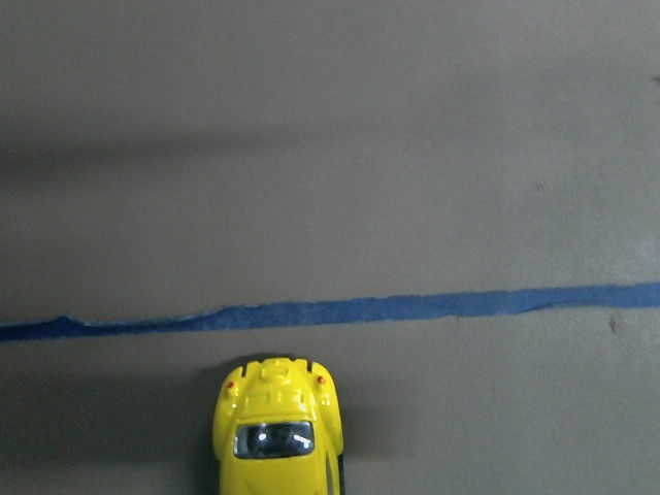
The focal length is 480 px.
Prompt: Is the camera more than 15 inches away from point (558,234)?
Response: no

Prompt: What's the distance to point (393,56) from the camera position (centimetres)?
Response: 18.9 centimetres

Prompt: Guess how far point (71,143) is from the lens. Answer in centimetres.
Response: 18.8 centimetres

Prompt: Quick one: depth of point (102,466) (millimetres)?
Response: 190 millimetres

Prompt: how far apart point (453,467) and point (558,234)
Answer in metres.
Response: 0.103 metres

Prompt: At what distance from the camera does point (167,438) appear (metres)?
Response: 0.190 metres

